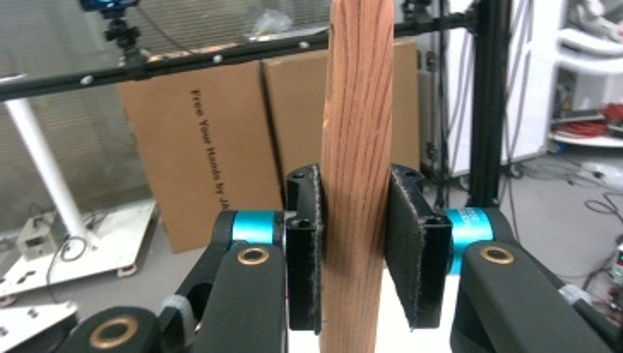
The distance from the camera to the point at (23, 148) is 7.5ft.
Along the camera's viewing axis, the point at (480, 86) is 4.1ft out.
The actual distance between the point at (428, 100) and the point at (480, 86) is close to 2.8ft.
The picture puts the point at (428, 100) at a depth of 6.8ft.
